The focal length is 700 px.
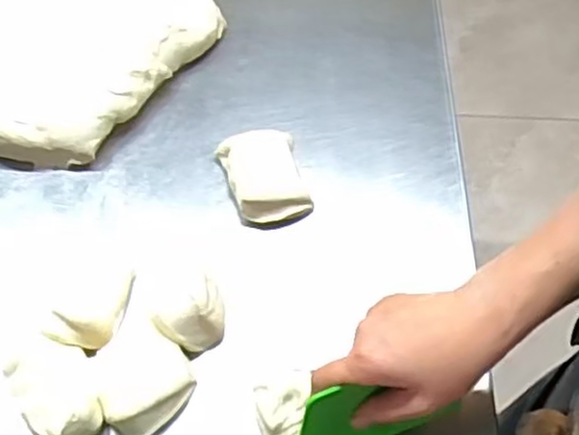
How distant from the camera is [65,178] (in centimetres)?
65.7

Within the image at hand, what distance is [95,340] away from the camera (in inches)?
21.63

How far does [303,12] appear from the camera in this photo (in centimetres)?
78.7

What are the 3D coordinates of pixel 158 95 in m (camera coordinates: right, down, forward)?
(-0.135, -0.125, 0.713)

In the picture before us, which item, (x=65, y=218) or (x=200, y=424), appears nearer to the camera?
(x=200, y=424)

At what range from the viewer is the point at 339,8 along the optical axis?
2.632 ft

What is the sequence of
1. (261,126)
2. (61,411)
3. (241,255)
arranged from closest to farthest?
(61,411) < (241,255) < (261,126)

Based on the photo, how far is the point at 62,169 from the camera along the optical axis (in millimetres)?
661

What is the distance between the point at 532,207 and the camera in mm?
1619

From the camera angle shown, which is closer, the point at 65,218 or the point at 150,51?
the point at 65,218

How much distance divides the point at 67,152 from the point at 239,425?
30.0 centimetres

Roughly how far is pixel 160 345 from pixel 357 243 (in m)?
0.196

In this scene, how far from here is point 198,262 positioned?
1.982 feet

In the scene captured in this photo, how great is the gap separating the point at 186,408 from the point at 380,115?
0.340m

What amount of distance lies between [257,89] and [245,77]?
0.081ft

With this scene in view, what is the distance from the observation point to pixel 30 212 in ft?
2.086

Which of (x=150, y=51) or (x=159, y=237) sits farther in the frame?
(x=150, y=51)

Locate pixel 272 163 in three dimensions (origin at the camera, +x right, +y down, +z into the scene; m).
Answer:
(-0.016, -0.051, 0.646)

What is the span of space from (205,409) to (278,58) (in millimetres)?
386

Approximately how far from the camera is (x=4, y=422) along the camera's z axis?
52.3 centimetres

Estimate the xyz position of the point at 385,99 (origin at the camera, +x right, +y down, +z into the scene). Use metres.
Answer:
(0.099, -0.122, 0.715)

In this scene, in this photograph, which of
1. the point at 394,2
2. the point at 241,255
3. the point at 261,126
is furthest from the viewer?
the point at 394,2

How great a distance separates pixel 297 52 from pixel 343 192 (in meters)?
0.198
